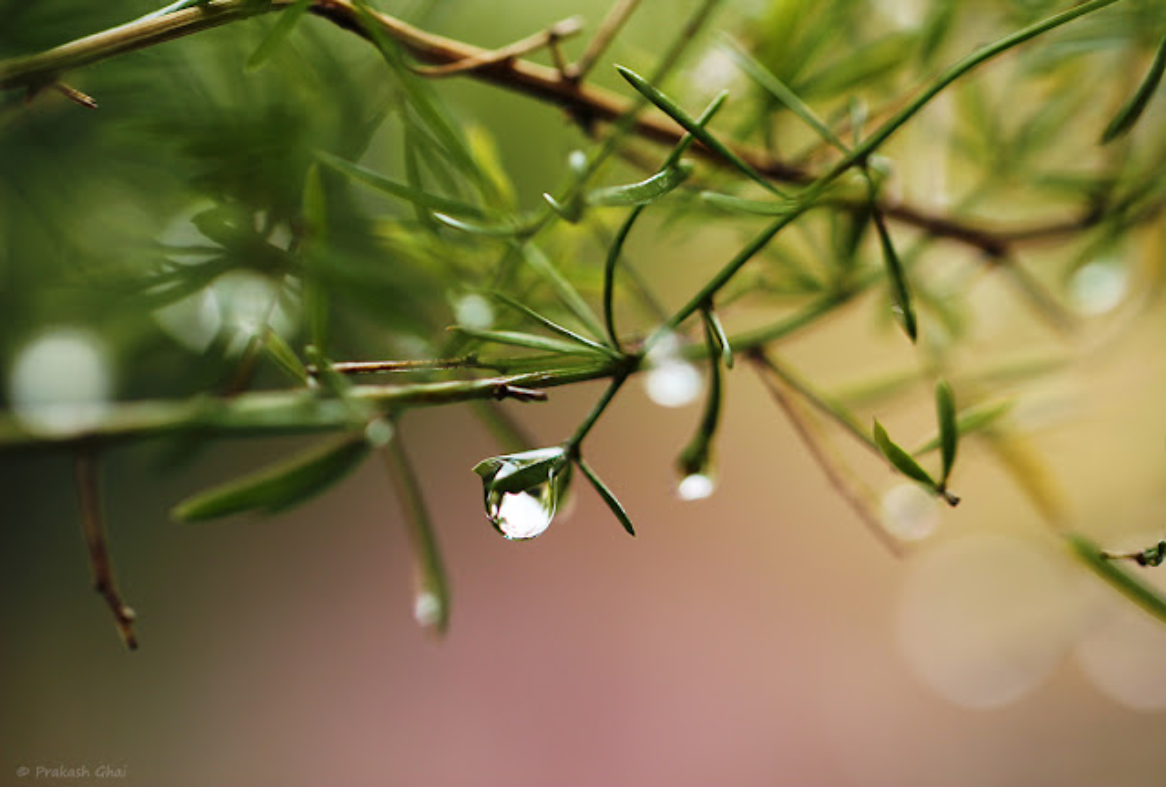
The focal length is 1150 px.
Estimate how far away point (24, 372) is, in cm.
7.9
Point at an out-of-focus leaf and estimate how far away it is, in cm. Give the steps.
Location: (277, 483)
Opposite edges: (175, 518), (367, 450)
Apparent size = sqrt((367 - 175)^2 + (518 - 450)^2) = 204 px
Physical size ≈ 1.0 cm
Distance from the camera = focal length * physical size / apparent size = 1150 * 1.0 / 204 = 5.6 cm
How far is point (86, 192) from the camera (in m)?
0.07
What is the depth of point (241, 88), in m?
0.07
